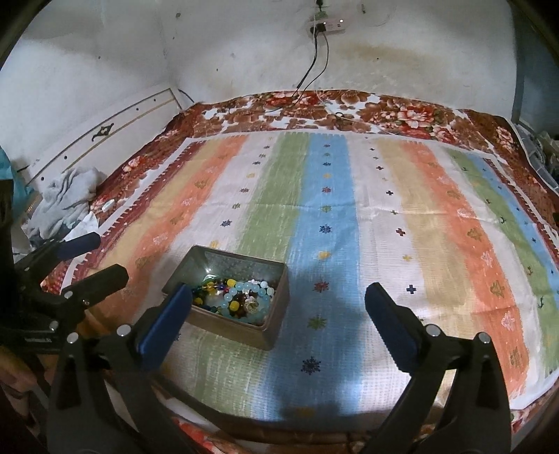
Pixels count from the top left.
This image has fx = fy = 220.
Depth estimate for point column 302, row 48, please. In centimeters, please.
80.1

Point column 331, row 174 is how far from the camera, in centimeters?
50.2

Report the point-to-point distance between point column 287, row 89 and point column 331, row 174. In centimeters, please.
79.3

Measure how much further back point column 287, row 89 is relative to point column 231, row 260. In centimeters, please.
70.6

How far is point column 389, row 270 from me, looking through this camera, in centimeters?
29.6

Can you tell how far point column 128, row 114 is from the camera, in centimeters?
80.4

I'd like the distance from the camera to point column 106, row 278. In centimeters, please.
10.2

